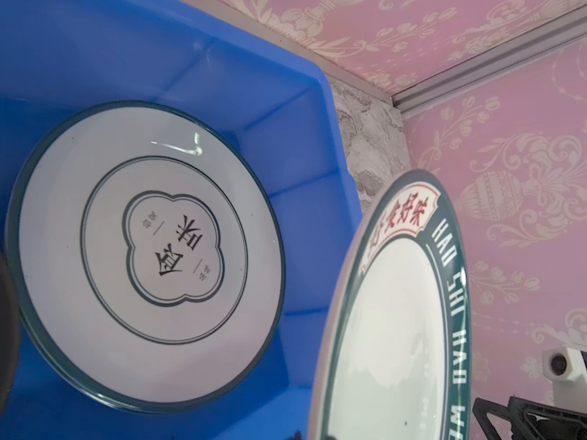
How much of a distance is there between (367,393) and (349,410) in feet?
0.047

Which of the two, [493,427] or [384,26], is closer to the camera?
[493,427]

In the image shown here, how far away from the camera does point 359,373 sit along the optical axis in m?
0.121

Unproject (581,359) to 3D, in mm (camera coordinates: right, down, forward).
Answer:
(303, 137, 358)

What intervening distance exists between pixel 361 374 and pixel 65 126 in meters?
0.188

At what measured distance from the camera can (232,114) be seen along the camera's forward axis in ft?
0.965

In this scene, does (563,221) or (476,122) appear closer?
(563,221)

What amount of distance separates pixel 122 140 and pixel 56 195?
51mm

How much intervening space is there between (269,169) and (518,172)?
49.4cm

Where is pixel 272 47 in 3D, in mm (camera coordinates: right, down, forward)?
(-13, -100, 238)

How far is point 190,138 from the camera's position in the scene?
0.263 m

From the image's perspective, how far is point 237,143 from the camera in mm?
327

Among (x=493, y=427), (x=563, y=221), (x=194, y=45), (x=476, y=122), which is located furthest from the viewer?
(x=476, y=122)

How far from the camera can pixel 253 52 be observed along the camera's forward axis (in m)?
0.223

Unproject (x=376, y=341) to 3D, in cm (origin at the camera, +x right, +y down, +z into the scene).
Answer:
(3.1, 4.3, 13.2)

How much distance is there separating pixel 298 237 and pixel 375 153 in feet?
0.982

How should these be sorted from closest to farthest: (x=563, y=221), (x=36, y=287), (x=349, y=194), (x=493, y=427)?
(x=36, y=287), (x=349, y=194), (x=493, y=427), (x=563, y=221)

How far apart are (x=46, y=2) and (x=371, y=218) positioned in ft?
0.503

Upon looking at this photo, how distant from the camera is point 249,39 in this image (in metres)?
0.223

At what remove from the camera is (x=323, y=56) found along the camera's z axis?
52.3cm

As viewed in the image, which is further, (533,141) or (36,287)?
(533,141)

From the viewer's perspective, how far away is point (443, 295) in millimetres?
177

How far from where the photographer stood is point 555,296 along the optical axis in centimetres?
56.6
